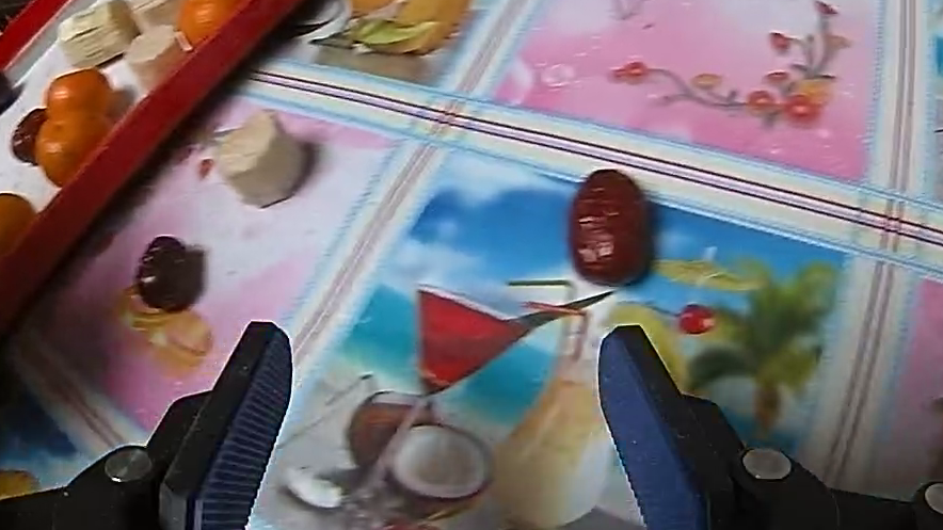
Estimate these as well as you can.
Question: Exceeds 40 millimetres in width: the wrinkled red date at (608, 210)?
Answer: No

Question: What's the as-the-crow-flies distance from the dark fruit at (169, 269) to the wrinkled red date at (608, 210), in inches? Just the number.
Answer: 5.5

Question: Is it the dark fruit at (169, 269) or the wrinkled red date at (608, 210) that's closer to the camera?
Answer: wrinkled red date

